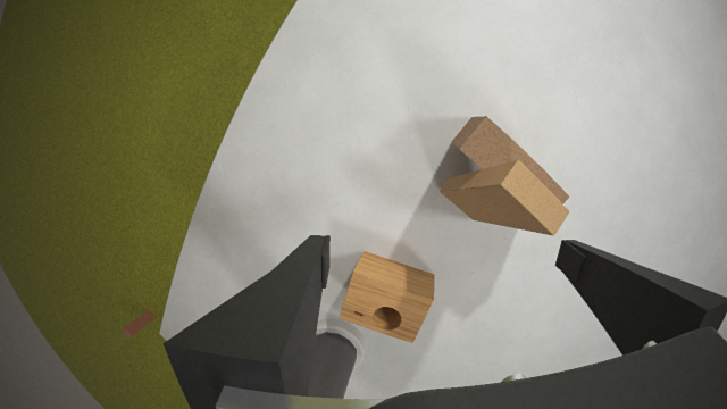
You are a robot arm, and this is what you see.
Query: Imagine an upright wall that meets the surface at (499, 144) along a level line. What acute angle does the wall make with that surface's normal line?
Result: 0 deg
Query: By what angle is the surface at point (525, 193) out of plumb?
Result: 72 deg
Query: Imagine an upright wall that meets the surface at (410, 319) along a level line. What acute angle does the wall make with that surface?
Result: 90 deg
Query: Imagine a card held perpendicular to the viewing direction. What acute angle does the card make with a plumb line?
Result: 71 deg
